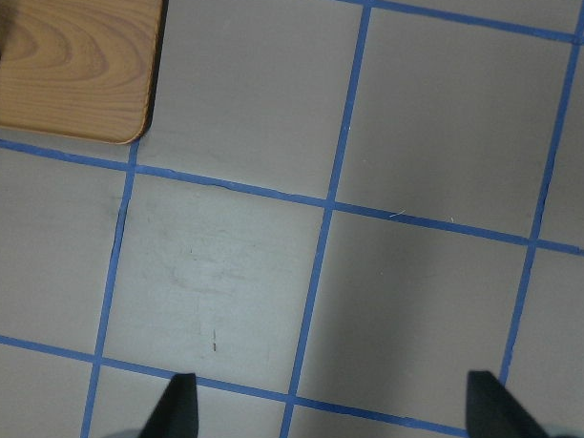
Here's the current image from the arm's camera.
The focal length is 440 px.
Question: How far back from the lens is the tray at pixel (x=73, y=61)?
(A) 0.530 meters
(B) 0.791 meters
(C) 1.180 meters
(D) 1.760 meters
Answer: A

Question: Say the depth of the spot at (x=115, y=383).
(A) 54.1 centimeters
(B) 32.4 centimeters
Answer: A

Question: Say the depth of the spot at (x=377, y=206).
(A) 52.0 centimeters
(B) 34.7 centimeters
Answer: A

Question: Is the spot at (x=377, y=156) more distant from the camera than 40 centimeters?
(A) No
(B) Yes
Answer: B

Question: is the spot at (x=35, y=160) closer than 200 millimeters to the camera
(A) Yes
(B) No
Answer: B

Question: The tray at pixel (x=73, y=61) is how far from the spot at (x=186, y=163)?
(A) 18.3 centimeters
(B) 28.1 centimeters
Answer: A

